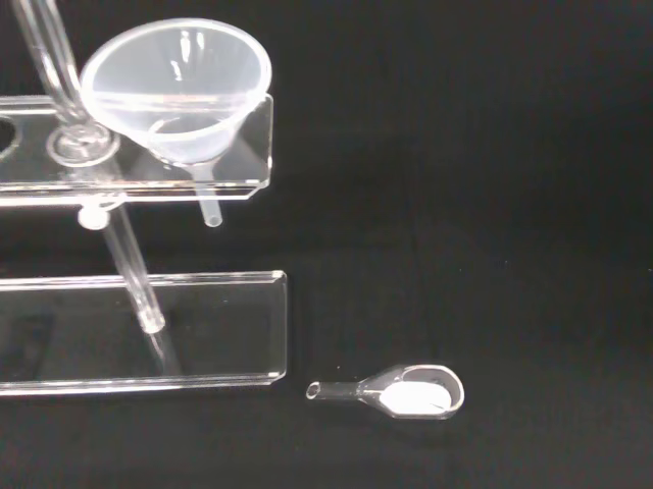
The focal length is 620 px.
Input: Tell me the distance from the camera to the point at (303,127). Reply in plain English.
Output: That's 63.1 cm.
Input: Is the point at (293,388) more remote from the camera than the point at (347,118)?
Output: no
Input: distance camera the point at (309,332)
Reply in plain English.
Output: The camera is 47.2 cm from the point at (309,332).
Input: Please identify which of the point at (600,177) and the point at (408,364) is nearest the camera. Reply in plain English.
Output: That would be the point at (408,364).
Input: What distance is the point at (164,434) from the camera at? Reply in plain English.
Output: It's about 41.9 cm away.
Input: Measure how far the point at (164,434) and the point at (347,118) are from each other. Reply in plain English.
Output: Roughly 36.4 cm.
